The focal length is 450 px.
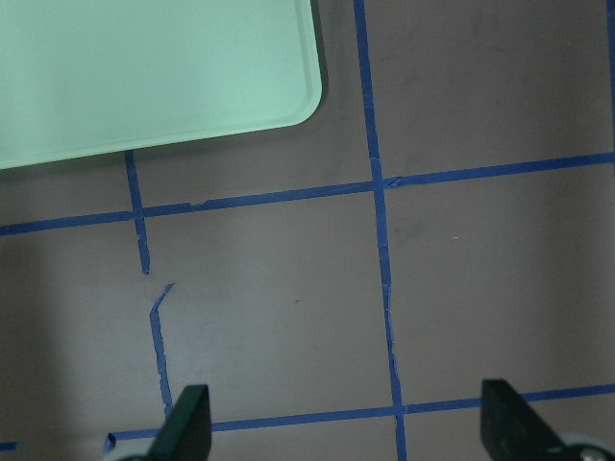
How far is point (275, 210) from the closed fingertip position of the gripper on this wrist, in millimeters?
307

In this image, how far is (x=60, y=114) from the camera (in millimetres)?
440

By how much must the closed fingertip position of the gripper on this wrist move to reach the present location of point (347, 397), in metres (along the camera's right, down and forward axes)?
(0.029, 0.120, 0.320)

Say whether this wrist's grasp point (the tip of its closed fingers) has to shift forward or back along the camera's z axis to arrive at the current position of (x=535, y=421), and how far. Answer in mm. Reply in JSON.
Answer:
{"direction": "back", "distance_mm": 43}

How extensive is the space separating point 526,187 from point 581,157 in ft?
0.199

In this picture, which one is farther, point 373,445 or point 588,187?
point 373,445

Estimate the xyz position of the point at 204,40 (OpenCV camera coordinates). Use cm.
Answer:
(-10.0, -18.4, 42.8)

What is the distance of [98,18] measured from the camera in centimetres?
42.6

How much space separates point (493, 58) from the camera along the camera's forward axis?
42.8cm

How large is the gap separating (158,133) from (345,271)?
234mm

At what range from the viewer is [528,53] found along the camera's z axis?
0.426 meters

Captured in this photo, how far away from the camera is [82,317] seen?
0.473 meters

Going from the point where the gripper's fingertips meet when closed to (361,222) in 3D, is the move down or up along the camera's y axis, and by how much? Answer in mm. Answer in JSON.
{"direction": "up", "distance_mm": 68}

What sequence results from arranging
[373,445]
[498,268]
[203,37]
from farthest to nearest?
[373,445]
[498,268]
[203,37]

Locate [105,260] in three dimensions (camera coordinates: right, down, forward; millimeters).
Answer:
(-211, 30, 463)

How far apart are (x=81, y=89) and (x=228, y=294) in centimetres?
24.9

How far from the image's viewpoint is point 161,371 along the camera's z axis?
48.0 centimetres

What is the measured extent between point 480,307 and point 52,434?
0.487 m

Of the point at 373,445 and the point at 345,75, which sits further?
the point at 373,445

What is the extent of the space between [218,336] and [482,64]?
38.1 cm

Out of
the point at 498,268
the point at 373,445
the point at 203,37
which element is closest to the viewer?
the point at 203,37

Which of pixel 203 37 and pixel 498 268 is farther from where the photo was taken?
pixel 498 268

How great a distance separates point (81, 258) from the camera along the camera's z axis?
0.464 meters

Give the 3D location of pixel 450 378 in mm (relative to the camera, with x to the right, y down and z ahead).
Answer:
(151, 157, 475)

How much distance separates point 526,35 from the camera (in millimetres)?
424

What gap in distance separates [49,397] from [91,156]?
0.269m

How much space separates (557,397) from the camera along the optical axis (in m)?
0.476
